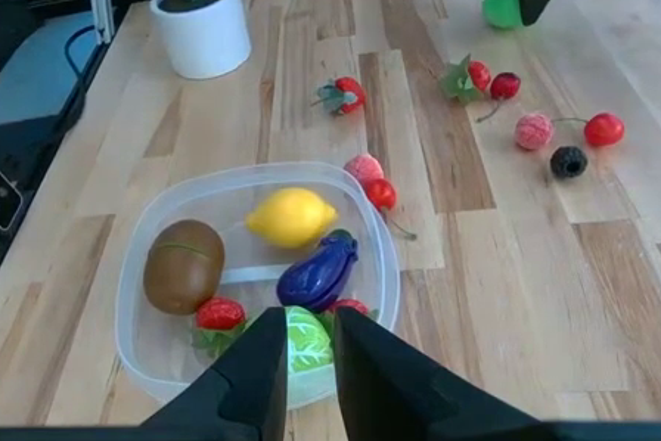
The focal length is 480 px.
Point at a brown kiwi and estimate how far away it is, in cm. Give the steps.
Location: (186, 266)
Edge pixels: (171, 313), (197, 220)
Size in pixels = √((197 - 171)² + (313 - 220)²) = 97 px
Real size ≈ 6.3 cm
Distance = focal length · real size / size in pixels = 480 · 6.3 / 97 = 31.2 cm
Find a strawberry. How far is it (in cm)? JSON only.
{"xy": [347, 92], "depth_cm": 42.9}
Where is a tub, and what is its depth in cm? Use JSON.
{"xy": [140, 353], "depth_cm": 32.8}
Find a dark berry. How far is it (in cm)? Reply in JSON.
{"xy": [567, 161], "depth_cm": 34.3}
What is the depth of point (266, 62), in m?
0.529
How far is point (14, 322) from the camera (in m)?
0.367
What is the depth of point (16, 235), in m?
0.427
